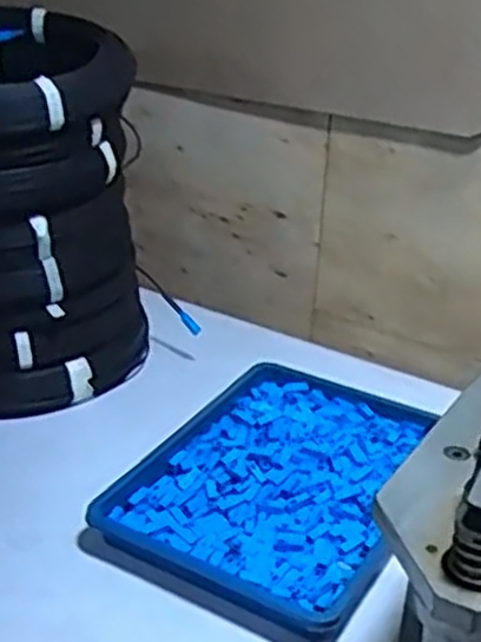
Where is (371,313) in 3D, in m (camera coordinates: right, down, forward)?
(0.169, -0.009, 1.161)

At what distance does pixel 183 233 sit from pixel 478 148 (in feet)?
1.400

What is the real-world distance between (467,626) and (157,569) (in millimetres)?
360

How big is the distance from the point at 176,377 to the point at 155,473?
0.212 metres

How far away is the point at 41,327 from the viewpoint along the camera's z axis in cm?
90.3

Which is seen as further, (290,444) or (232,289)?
(232,289)

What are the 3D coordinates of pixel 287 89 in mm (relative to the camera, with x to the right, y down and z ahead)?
(58, -289, 1152)

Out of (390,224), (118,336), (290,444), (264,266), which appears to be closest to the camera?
(290,444)

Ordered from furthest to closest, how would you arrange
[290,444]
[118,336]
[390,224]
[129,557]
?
[390,224], [118,336], [290,444], [129,557]

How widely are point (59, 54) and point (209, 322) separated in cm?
36.2

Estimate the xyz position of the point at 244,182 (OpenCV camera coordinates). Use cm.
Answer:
(0.5, -18.4, 121.4)

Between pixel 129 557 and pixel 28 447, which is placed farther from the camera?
pixel 28 447

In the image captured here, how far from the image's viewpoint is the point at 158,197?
1260mm

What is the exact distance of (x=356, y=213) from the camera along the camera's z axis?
1132 millimetres

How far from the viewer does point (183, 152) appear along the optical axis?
1226 millimetres

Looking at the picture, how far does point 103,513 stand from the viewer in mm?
752

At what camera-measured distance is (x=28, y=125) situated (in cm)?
79.8

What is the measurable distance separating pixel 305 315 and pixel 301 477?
1.350ft

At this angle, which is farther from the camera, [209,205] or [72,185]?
[209,205]

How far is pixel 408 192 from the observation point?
1084 millimetres

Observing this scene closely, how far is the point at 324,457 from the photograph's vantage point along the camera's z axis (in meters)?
0.842

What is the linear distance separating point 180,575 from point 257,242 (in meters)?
0.607

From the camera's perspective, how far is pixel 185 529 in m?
0.766
